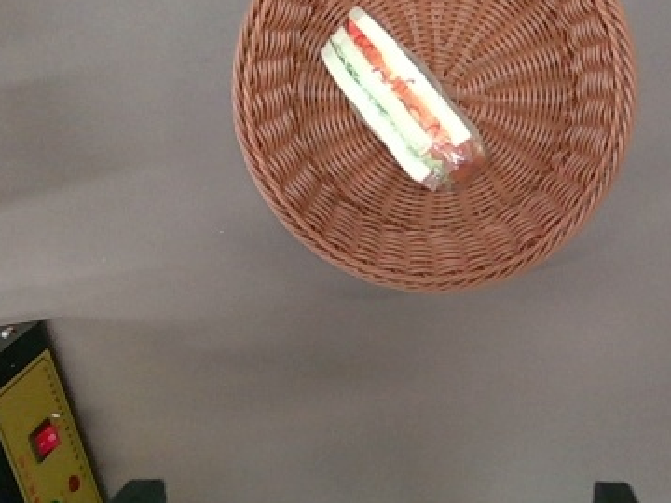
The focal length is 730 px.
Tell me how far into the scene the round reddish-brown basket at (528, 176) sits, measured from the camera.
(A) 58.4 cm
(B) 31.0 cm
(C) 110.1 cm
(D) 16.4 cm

A

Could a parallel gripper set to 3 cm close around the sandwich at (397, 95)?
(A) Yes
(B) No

B

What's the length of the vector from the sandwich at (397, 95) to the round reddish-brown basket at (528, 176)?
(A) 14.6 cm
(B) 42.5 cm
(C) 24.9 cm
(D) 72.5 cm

A

